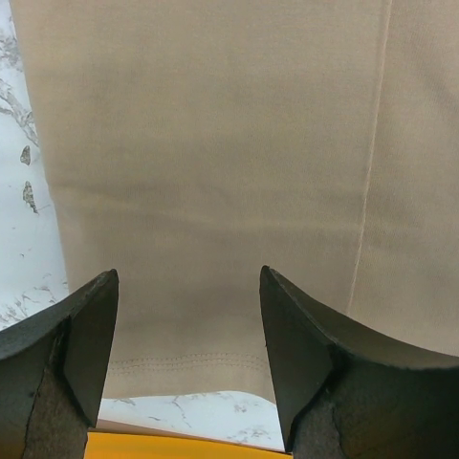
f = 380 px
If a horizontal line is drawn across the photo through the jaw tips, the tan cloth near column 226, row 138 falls above it.
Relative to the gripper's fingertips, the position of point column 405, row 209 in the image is higher.
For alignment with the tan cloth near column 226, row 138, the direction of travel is right.
